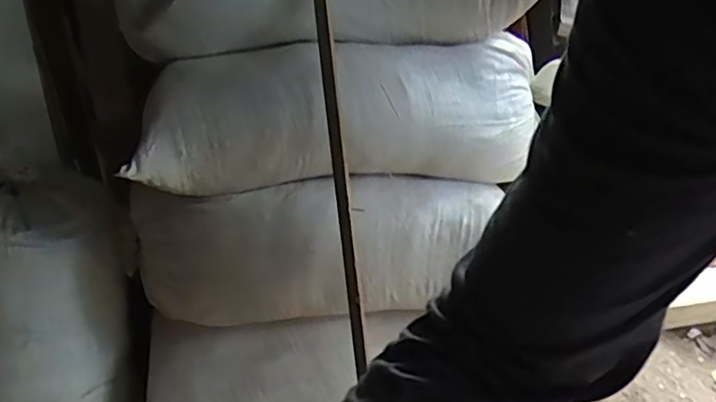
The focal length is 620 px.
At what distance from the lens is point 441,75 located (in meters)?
1.176

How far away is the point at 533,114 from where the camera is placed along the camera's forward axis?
4.322 ft

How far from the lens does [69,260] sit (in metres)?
1.302

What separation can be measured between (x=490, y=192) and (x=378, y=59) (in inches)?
13.96

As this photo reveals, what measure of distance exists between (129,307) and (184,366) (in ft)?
0.728

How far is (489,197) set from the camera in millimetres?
1252

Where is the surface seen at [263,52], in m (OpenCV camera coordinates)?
(-0.186, -0.291, 1.208)

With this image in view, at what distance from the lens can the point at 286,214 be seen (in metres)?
1.175

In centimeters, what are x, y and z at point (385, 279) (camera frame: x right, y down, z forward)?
(5.2, 14.9, 117.2)

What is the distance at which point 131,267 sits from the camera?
1.396 m

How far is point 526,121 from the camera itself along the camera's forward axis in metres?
1.299

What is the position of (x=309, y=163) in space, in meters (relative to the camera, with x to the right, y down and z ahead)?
(-0.092, -0.072, 1.174)

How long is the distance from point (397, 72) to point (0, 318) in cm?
94.6

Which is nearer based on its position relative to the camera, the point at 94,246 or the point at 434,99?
the point at 434,99

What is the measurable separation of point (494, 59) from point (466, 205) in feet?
0.993

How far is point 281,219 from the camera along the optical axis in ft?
3.828

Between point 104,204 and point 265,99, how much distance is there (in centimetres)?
46.7

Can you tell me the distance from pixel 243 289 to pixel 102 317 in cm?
41.6

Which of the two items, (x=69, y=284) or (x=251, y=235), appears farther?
(x=69, y=284)

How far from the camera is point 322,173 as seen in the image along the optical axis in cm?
120.8
